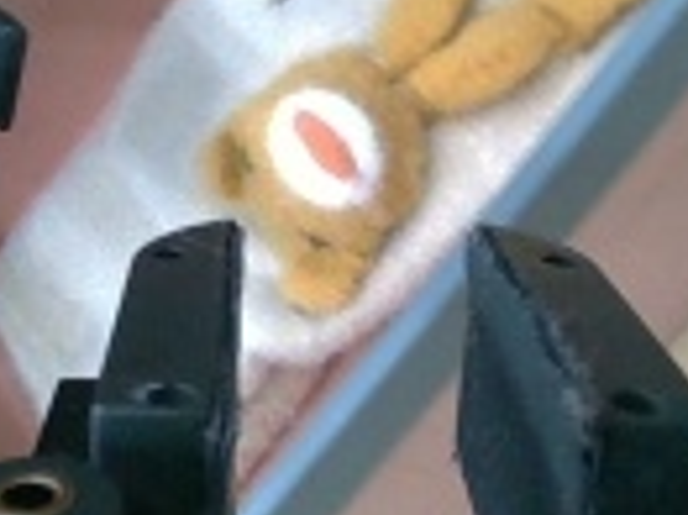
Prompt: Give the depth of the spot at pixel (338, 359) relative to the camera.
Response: 241 mm.

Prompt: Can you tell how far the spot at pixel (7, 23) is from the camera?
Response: 201 mm.

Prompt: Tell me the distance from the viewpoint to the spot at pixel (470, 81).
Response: 222 mm.

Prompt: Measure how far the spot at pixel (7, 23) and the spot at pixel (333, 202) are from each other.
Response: 68 mm.

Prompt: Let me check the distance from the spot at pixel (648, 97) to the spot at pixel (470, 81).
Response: 74 mm.

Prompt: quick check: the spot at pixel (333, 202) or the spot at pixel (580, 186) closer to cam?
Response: The spot at pixel (580, 186).

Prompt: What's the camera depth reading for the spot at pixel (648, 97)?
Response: 150 mm.

